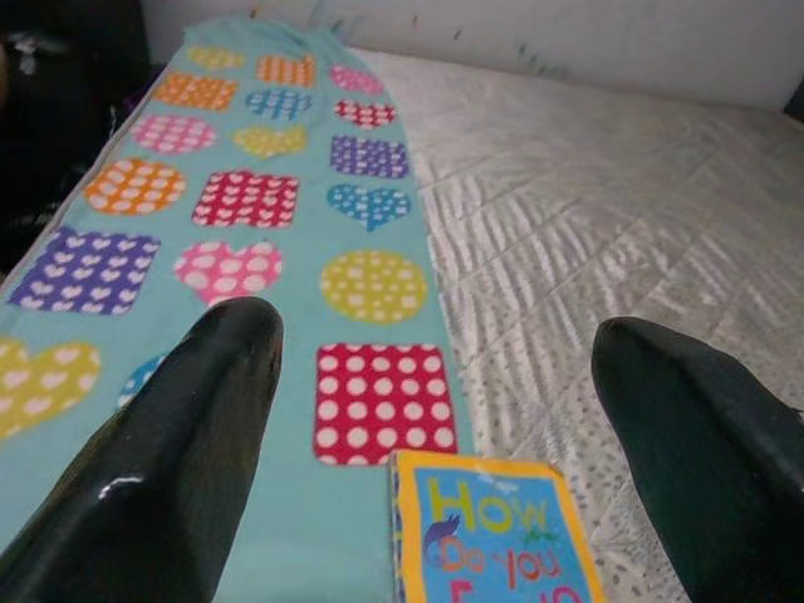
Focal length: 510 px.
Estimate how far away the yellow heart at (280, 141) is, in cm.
82.2
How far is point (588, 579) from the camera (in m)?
0.391
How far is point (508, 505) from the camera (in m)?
0.425
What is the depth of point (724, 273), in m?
0.778
